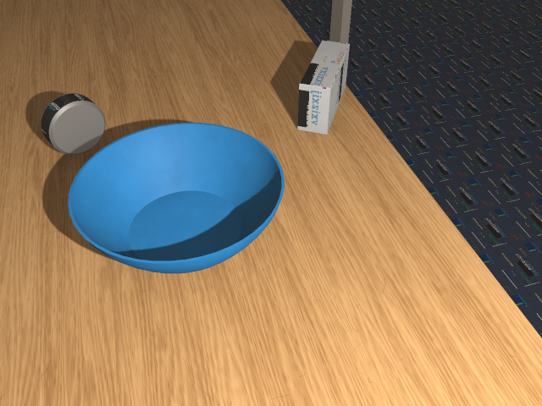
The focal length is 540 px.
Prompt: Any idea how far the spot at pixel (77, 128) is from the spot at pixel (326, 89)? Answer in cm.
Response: 36.1

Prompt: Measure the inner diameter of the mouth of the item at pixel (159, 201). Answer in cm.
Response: 24.1

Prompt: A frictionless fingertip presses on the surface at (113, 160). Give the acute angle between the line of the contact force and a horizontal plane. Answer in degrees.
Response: 28

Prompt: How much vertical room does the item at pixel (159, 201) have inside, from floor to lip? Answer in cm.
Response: 7.4

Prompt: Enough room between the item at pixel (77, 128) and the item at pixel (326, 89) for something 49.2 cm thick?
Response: No.

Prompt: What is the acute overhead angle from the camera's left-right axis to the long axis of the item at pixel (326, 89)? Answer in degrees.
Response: 73

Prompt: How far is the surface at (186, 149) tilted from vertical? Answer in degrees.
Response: 33

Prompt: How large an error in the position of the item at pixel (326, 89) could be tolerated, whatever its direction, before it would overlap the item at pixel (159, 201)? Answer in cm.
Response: 14.0

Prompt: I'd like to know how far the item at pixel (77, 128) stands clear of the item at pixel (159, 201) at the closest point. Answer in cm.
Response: 10.7

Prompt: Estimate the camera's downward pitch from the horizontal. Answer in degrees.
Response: 43

